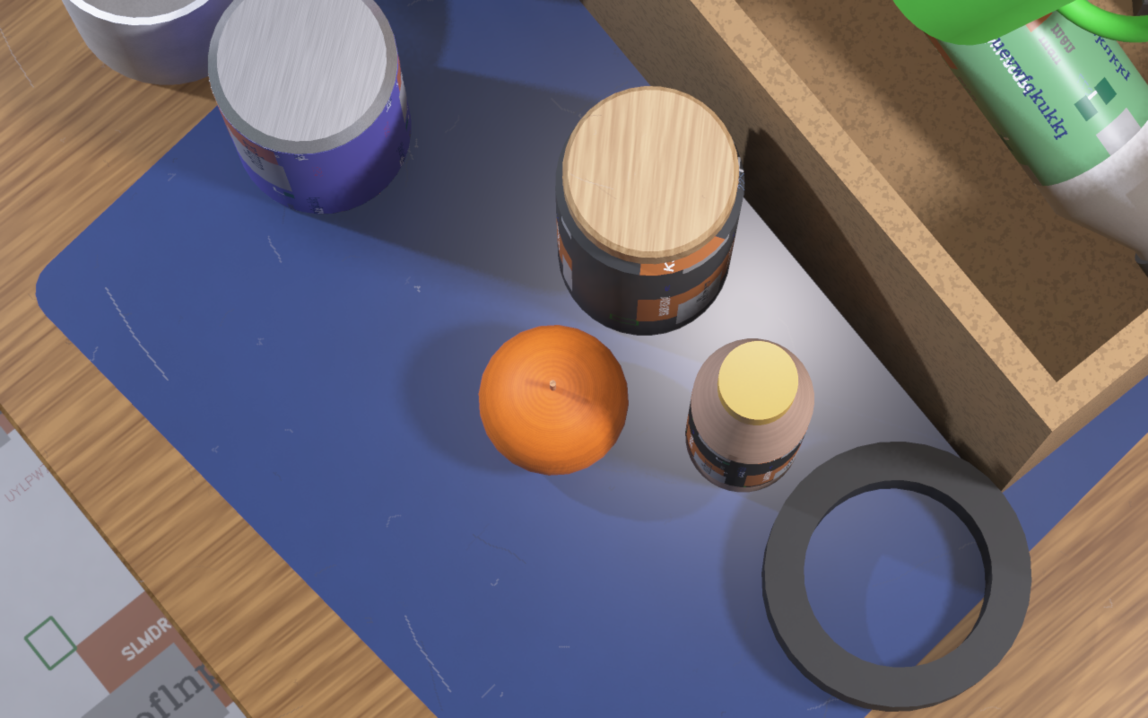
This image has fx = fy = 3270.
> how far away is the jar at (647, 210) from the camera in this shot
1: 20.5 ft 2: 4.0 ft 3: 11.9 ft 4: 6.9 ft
2: 4.0 ft
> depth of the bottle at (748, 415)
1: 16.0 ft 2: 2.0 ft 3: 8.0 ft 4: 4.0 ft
4: 4.0 ft
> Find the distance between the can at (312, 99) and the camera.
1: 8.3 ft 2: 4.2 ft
2: 4.2 ft
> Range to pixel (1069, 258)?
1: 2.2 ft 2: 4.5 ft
2: 4.5 ft
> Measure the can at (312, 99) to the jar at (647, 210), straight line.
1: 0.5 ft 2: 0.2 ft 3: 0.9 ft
1: 0.5 ft
